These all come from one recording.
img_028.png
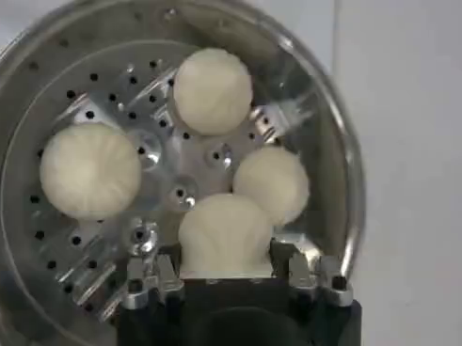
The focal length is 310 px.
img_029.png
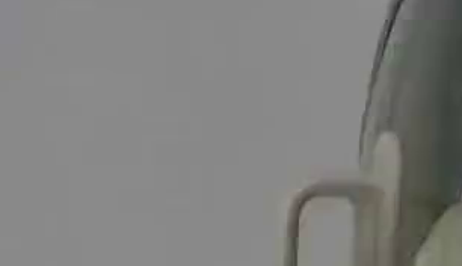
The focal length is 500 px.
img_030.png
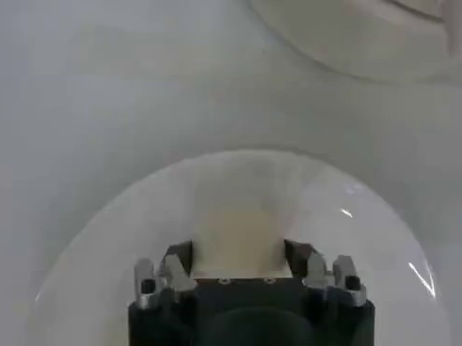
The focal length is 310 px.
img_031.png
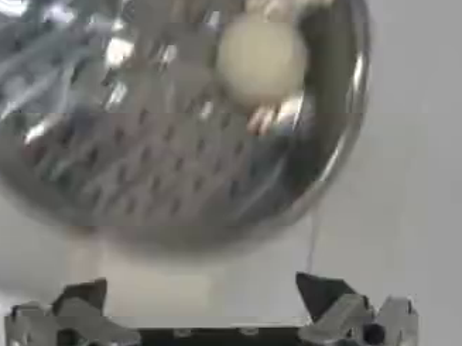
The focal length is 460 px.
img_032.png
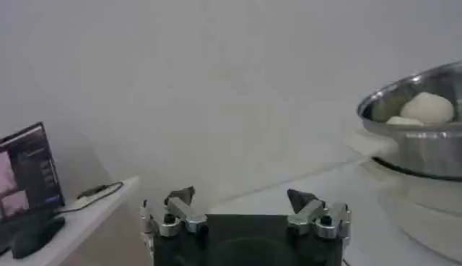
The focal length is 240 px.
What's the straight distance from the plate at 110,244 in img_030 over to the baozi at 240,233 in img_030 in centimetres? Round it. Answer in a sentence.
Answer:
The distance is about 9 centimetres.
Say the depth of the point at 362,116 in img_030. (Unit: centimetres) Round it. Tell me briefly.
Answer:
Approximately 26 centimetres.
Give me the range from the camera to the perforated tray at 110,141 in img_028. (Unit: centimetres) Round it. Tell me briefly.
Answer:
Depth: 22 centimetres.
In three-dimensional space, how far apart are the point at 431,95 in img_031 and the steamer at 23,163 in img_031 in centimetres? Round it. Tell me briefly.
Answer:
roughly 52 centimetres
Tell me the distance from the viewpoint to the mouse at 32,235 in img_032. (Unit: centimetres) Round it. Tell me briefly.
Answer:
Depth: 46 centimetres.
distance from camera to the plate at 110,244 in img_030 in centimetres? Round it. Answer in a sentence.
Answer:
The camera is 20 centimetres from the plate at 110,244 in img_030.
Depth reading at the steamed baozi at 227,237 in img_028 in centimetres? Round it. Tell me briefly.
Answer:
19 centimetres from the camera.
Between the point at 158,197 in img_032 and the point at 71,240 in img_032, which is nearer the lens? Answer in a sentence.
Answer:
The point at 71,240 in img_032 sits closer.
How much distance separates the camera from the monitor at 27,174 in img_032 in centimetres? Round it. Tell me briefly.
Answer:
Approximately 69 centimetres.
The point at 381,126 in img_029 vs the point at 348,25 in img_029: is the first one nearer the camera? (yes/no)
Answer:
yes
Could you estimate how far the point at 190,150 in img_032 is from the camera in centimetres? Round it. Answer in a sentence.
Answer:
I'd say 76 centimetres.
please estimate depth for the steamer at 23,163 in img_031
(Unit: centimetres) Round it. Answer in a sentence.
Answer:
The steamer at 23,163 in img_031 sits about 29 centimetres away.
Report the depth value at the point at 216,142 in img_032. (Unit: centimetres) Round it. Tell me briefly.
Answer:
Looks like 74 centimetres.
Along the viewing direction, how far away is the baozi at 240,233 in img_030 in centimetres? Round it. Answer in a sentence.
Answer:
The camera is 22 centimetres from the baozi at 240,233 in img_030.
